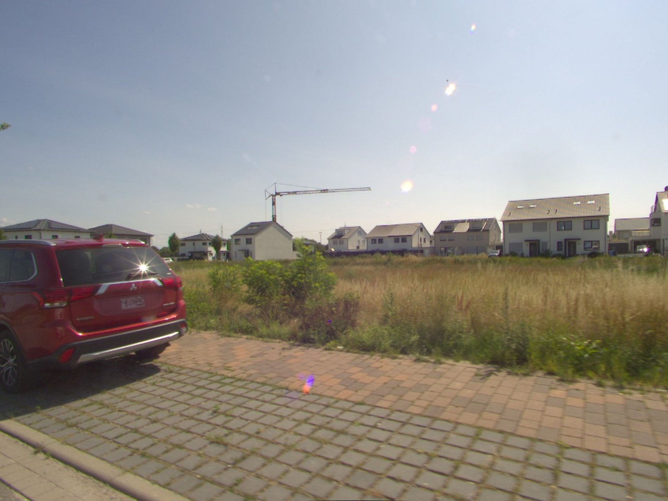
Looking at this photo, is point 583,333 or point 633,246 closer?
point 583,333

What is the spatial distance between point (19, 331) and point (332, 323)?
153 inches

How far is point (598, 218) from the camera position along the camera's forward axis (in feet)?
182

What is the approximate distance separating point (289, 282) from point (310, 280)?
56 centimetres

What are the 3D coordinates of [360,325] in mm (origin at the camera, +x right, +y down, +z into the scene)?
(415, 1112, 6271)

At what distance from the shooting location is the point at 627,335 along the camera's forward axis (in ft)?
15.3

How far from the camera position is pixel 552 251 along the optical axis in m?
58.3

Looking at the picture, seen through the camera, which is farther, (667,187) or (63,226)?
(63,226)

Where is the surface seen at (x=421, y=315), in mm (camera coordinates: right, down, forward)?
(1379, 976, 6323)

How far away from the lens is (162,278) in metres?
5.13

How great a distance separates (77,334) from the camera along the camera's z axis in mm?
4391

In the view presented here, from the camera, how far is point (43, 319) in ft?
14.1

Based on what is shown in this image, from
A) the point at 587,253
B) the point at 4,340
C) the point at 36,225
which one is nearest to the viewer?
the point at 4,340

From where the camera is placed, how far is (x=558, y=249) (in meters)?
58.4

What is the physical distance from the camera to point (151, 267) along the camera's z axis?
5585 mm

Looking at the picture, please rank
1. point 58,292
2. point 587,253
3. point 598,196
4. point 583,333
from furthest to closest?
point 598,196 → point 587,253 → point 583,333 → point 58,292

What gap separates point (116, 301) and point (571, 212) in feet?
214

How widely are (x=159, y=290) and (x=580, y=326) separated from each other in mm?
5599

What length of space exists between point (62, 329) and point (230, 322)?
11.6ft

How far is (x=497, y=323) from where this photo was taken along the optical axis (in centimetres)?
591

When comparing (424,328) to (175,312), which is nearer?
(175,312)

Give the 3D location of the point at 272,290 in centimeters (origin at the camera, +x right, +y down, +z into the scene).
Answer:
(-134, 84, 904)

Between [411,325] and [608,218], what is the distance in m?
61.4
